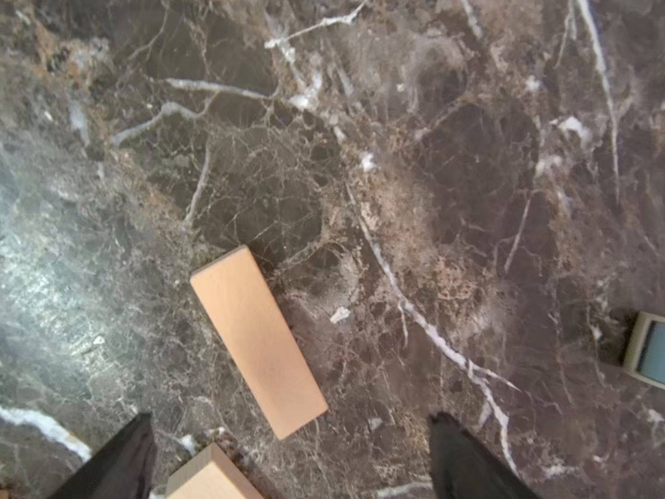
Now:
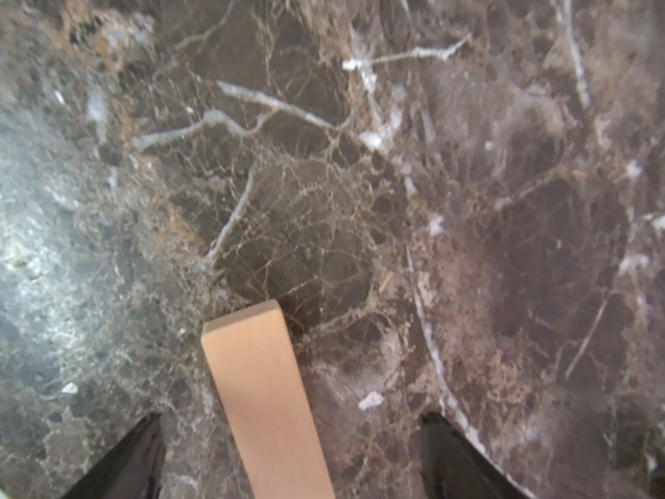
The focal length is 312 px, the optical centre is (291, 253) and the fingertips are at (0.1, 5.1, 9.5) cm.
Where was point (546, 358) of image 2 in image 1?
[484, 257]
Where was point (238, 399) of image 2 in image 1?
[229, 328]
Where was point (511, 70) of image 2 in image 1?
[408, 20]
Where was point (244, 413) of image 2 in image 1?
[234, 334]
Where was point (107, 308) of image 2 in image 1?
[115, 273]
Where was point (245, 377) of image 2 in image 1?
[229, 306]
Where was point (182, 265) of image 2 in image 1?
[167, 230]
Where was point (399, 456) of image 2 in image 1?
[371, 356]
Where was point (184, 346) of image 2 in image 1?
[181, 294]
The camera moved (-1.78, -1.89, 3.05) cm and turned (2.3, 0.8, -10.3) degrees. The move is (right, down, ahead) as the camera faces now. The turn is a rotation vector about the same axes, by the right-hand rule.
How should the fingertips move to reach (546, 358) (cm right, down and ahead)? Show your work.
Same point in image 1: (484, 257)
Lens distortion: small
Without the rotation = (484, 257) rotated by (-2.3, -0.8, 10.3) degrees = (474, 303)
Shift in x = 474 − 546 = -72 px
Pixels from centre = 474 − 291 = 183 px
Depth = (focal length × move right − pixels from centre × move ahead) / shift = (312 × (-1.78) − 183 × 3.05) / (-72) = (-555.36 − 558.15) / (-72) = -1113.51 / (-72) = 15.5 cm
Right of the camera ≈ 12.7 cm
Down from the camera ≈ 4.8 cm
From the fingertips = (right, down, depth) − fingertips = (12.7, 4.8, 15.5) − (0.1, 5.1, 9.5) = (12.6, -0.3, 6.0) cm
Between the fingers? no
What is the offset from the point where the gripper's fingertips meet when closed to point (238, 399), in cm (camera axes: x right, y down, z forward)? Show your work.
Same point in image 1: (229, 328)
Lens distortion: small
Without the rotation = (229, 328) rotated by (-2.3, -0.8, 10.3) degrees = (210, 329)
Shift in y = 329 − 399 = -70 px
Pixels from centre = 329 − 253 = 76 px
Depth = (focal length × move down − pixels from centre × move ahead) / shift = (312 × (-1.89) − 76 × 3.05) / (-70) = (-589.68 − 231.8) / (-70) = -821.48 / (-70) = 11.7 cm
Right of the camera ≈ -2.0 cm
Down from the camera ≈ 5.1 cm
From the fingertips = (right, down, depth) − fingertips = (-2.0, 5.1, 11.7) − (0.1, 5.1, 9.5) = (-2.1, 0.0, 2.2) cm
Between the fingers? no
